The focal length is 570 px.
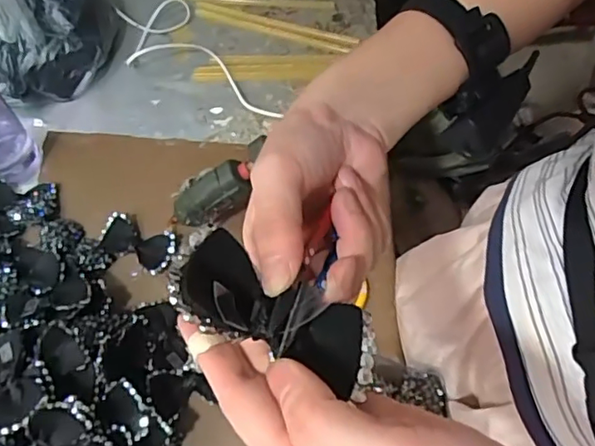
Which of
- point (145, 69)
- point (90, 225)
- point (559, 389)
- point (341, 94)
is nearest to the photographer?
point (341, 94)

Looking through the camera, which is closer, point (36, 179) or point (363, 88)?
point (363, 88)

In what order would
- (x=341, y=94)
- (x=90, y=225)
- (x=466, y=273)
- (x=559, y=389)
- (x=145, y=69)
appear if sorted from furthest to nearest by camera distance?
(x=145, y=69) → (x=90, y=225) → (x=466, y=273) → (x=559, y=389) → (x=341, y=94)

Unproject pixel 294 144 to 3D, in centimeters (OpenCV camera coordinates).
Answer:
(-0.2, -3.9, 27.5)

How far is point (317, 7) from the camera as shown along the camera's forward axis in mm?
886

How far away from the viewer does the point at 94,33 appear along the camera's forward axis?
0.80 meters

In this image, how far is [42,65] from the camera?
2.505 ft

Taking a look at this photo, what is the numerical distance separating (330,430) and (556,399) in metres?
0.22

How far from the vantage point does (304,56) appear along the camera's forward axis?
842 millimetres

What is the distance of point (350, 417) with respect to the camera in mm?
200

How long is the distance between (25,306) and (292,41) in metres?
0.53

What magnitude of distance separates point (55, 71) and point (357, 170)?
0.63m

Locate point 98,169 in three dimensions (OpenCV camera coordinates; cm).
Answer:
(-26.9, -7.4, 75.1)

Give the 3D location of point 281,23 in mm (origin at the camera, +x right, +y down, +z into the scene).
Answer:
(-27, -319, 870)

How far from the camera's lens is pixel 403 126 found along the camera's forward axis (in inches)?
13.15

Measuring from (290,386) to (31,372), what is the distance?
0.42m

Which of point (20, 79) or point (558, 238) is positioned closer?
point (558, 238)

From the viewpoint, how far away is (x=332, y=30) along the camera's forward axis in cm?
86.4

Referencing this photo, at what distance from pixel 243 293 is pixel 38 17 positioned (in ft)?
2.27

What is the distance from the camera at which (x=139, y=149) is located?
2.500 feet

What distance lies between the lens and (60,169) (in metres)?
0.75

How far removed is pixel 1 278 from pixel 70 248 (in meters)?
0.08
